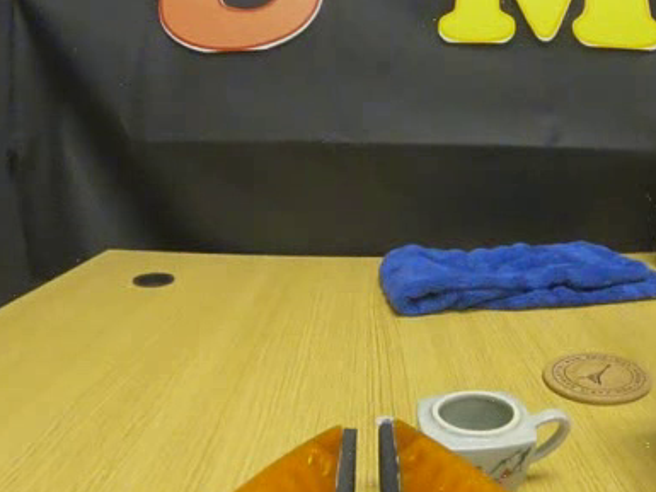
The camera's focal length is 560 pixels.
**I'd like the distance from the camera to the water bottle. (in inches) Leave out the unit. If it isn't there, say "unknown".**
unknown

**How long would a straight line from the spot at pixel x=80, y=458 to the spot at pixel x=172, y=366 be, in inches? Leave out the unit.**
5.8

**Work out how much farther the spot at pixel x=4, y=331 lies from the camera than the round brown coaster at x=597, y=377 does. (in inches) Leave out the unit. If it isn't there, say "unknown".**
3.6

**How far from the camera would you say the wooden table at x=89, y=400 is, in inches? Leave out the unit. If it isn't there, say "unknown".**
14.3

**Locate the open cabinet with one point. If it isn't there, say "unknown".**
unknown

